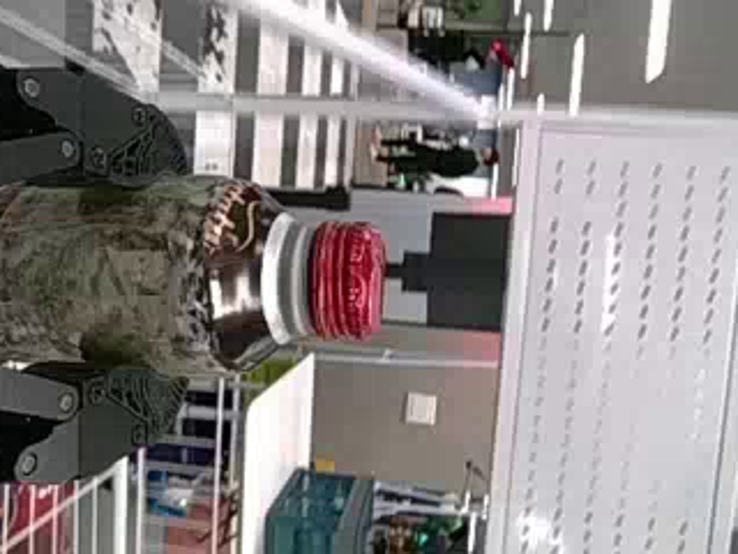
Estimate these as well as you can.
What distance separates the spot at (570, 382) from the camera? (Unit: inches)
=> Somewhere near 16.2 in.
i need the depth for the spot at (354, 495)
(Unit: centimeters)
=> Depth: 140.8 cm.
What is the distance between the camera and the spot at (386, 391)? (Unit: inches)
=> About 84.2 in from the camera.
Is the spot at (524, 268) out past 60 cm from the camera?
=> no
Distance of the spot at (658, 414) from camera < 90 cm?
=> yes
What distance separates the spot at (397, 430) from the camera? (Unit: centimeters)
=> The spot at (397, 430) sits about 213.3 cm away.
